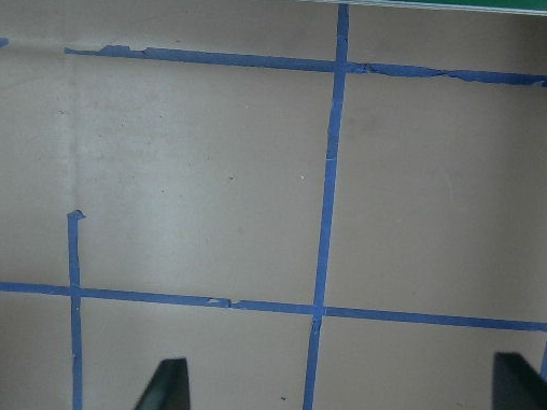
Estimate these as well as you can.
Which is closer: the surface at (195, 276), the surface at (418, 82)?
The surface at (418, 82)
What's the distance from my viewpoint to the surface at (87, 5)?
44.5 cm
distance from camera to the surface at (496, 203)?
46.3 cm
